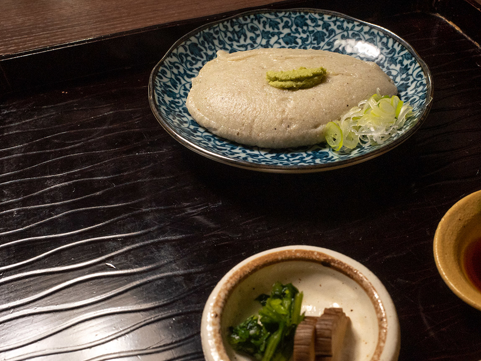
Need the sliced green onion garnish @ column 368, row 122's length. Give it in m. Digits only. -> 0.054
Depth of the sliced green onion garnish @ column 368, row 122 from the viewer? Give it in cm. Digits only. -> 34.5
